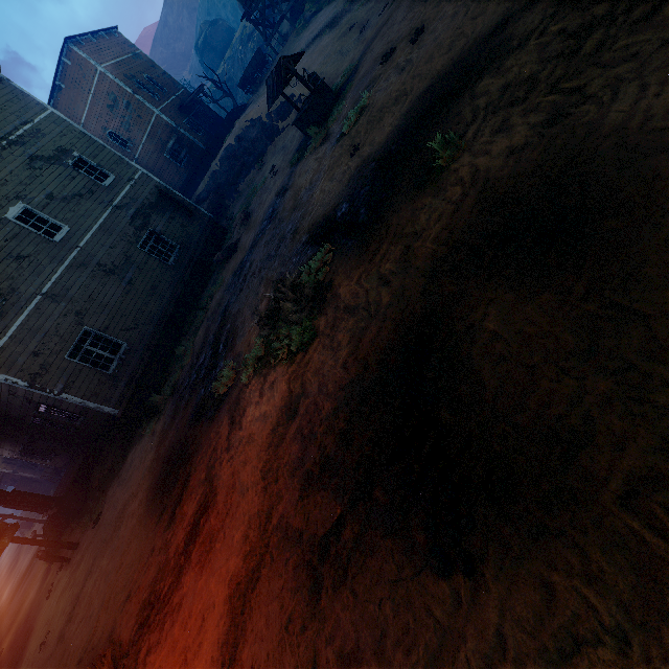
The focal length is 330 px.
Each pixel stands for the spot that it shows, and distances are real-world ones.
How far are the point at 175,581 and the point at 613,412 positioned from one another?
255 inches

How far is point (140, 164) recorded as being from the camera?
2853cm

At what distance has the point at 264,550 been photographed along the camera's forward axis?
4.05 meters

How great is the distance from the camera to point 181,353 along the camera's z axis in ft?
41.6

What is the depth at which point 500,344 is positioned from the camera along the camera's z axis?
288 centimetres

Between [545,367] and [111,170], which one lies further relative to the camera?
[111,170]

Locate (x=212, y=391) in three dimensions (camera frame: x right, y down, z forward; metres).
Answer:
(-3.04, 1.42, 8.36)

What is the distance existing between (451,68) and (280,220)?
21.0ft

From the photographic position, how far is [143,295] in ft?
48.3

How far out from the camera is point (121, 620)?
6316 millimetres

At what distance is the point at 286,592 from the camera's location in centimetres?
347

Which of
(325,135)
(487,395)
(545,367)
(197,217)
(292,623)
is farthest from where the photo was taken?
(197,217)

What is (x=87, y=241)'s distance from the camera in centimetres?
1401

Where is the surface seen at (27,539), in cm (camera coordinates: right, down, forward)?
(-1031, 690, 1124)

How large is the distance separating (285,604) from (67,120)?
2124cm

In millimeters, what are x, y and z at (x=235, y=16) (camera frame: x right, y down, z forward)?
(-18586, -59889, 62938)

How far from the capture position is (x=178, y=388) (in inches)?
446

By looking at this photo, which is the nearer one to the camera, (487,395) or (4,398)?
(487,395)

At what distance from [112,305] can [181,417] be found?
285 inches

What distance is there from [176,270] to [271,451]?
14095 mm

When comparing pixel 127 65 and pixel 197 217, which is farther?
pixel 127 65

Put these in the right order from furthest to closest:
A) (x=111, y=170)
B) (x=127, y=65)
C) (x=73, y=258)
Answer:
1. (x=127, y=65)
2. (x=111, y=170)
3. (x=73, y=258)

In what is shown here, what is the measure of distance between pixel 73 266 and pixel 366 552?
612 inches
